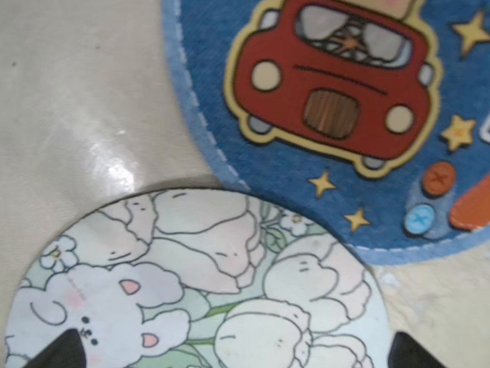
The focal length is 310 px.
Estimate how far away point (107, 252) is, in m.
0.13
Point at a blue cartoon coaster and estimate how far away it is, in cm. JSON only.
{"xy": [415, 61], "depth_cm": 10.9}
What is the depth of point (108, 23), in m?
0.10
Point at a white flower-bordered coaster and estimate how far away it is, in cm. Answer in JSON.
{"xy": [220, 304], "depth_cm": 13.5}
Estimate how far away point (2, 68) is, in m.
0.11
